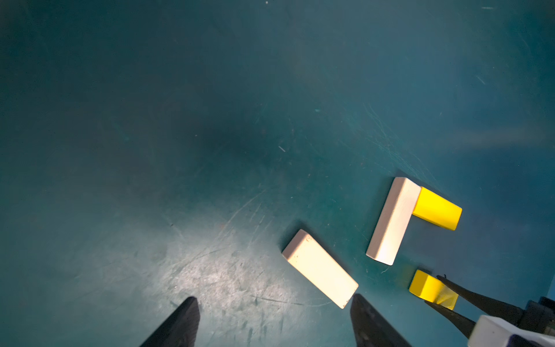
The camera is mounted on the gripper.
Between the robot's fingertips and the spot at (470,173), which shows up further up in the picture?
the spot at (470,173)
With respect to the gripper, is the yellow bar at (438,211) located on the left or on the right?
right
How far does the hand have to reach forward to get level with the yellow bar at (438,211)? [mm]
124 millimeters
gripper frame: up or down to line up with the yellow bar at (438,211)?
down
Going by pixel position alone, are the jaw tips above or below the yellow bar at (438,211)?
below
